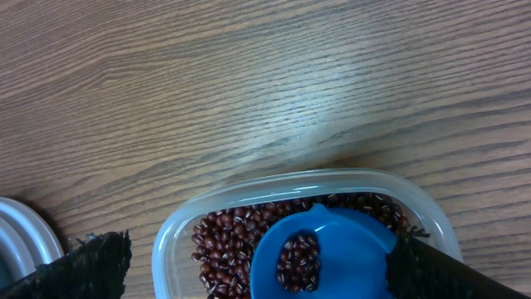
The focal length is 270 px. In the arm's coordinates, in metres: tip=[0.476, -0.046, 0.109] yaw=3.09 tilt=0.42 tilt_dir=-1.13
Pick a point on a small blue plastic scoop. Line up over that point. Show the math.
Small blue plastic scoop: pixel (333, 241)
Going straight down, the gripper lands at: (288, 197)
Gap right in the image ≈ 0.029 m
Gap up in the image ≈ -0.030 m
Image right, in the arm's axes = (cos(yaw), sin(yaw)) = (cos(3.09), sin(3.09)) = (-0.999, 0.052)
Image up, in the arm's axes = (-sin(yaw), cos(yaw)) = (-0.052, -0.999)
Move = gap right × image right + gap up × image up = 0.029 × (-0.999, 0.052) + (-0.030) × (-0.052, -0.999) = (-0.027, 0.031) m
Goal = tip + move = (0.476, -0.046) + (-0.027, 0.031) = (0.449, -0.015) m
Length of the move = √((-0.027)² + 0.031²) = 0.041 m
Lined up before moving (within 0.02 m)? 0.041 ≥ 0.02, so no
